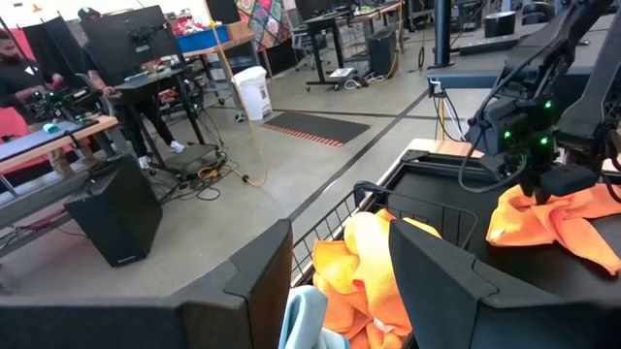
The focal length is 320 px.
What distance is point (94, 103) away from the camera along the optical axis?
2.820 m

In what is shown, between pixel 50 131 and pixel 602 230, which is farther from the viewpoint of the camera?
pixel 50 131

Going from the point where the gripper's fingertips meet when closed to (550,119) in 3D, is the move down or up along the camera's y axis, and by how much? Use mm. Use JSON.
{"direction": "up", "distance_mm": 109}

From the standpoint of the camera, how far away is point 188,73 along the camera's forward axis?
3048 millimetres

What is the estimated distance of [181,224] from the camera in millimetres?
2524

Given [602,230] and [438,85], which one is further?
[438,85]

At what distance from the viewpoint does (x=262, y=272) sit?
0.067 meters

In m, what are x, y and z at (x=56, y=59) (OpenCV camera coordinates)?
(-2.876, -1.323, 3.486)

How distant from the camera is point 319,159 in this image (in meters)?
2.978

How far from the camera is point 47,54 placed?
344.2 centimetres

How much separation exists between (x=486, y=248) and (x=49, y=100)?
3.217m

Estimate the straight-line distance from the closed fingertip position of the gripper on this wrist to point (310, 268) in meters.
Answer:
0.503

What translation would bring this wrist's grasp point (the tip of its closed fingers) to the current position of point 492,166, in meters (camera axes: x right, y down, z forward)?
(0.292, -0.038, 0.418)

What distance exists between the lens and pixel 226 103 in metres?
5.305

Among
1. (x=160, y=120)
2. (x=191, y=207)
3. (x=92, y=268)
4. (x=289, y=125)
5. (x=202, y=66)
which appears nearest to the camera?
(x=92, y=268)

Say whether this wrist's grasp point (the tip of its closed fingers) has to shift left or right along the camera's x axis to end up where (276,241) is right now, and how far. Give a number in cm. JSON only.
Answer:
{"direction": "left", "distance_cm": 2.0}

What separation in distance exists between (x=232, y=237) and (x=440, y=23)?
5.965 feet

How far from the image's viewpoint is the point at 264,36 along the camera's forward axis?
584.7 cm

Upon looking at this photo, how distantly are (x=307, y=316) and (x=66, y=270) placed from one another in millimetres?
2753

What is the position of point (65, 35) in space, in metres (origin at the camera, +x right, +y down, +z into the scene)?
(-2.683, -1.540, 3.367)

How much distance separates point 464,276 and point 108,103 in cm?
339.4

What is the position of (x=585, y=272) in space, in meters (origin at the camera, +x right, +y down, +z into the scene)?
(0.417, 0.146, 0.477)

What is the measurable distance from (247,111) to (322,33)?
2197 millimetres

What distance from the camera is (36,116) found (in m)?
2.659

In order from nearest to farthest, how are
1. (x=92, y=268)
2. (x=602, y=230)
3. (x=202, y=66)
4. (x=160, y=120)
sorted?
1. (x=602, y=230)
2. (x=92, y=268)
3. (x=160, y=120)
4. (x=202, y=66)

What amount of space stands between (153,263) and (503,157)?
2.265 m
